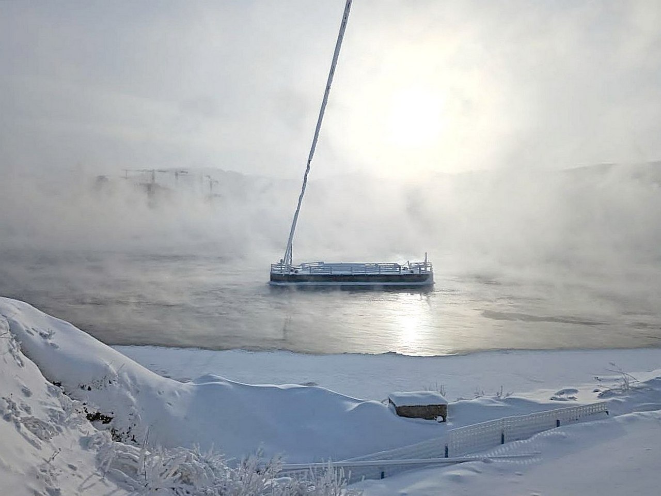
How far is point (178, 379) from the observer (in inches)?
494

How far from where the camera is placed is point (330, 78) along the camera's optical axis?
30.4 meters

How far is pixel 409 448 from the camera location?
23.1 ft

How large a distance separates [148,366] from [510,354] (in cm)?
987

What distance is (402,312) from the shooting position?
26.4 m

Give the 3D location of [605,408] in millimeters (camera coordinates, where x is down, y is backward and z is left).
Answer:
(2485, -8711, -4261)

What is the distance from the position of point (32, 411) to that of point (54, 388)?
39.3 inches

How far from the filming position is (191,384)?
9.37 m

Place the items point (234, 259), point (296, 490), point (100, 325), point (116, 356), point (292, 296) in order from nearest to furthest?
point (296, 490) < point (116, 356) < point (100, 325) < point (292, 296) < point (234, 259)

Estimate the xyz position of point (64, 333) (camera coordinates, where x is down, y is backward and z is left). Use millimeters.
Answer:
(1308, -8602, 4066)

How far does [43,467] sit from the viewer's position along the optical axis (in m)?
4.48

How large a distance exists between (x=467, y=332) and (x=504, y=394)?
9304 millimetres

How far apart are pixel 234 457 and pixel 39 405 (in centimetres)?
257

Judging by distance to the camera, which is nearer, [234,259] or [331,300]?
[331,300]

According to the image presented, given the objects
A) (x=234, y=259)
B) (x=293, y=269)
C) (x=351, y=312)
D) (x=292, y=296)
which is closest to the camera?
(x=351, y=312)

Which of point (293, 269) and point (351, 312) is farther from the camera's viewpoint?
point (293, 269)

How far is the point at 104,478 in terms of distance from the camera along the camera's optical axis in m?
4.86

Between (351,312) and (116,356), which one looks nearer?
(116,356)

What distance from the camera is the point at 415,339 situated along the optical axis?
64.3 ft

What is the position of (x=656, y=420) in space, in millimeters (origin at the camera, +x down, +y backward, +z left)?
(2331, -7586, -4394)

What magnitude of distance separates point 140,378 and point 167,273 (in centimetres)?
3433

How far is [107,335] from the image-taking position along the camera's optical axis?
18953 millimetres

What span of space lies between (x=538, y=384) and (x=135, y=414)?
908cm
